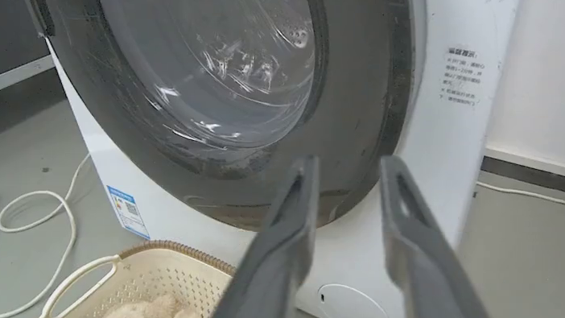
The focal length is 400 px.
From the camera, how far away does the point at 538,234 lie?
2.442 ft

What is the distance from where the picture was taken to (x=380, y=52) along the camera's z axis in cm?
28.2

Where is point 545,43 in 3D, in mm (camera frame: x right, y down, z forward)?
(507, -224, 690)

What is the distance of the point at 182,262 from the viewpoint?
0.616m

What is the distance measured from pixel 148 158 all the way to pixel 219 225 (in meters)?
0.148

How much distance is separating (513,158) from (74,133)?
118.0 cm

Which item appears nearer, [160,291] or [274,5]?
[274,5]

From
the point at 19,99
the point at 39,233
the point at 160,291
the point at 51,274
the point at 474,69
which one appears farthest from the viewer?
the point at 19,99

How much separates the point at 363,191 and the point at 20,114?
1.324 metres

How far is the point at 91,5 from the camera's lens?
496mm

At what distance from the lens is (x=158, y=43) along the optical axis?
20.50 inches

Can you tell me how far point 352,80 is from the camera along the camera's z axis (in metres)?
0.311

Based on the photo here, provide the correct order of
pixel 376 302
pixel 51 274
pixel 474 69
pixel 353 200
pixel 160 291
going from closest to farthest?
1. pixel 474 69
2. pixel 353 200
3. pixel 376 302
4. pixel 160 291
5. pixel 51 274

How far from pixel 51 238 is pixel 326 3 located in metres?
0.804

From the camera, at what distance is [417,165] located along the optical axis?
0.364 m

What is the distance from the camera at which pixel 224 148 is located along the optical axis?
49.2 centimetres

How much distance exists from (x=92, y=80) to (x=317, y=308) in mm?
448

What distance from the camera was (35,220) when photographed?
35.87 inches

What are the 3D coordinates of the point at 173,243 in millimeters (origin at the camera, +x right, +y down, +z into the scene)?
(-156, 121, 606)

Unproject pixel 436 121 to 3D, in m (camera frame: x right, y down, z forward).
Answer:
(0.134, -0.034, 0.329)

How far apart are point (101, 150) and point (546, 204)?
35.16 inches

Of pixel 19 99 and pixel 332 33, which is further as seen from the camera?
pixel 19 99
